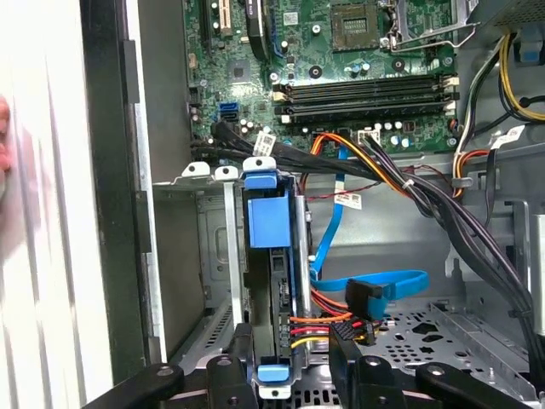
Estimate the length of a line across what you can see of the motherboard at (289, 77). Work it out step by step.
Physical span ≈ 23.8 cm
Endpoints: (189, 77), (456, 77)
Span in pixels = 456 - 189 = 267 px
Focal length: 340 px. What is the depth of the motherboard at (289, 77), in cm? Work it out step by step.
Depth = focal length · physical span / span in pixels = 340 · 23.8 / 267 = 30.3 cm
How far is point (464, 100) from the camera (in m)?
0.31
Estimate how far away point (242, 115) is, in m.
0.32
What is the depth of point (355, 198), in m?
0.27
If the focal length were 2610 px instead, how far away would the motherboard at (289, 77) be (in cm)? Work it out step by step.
Depth = focal length · physical span / span in pixels = 2610 · 23.8 / 267 = 232.7 cm
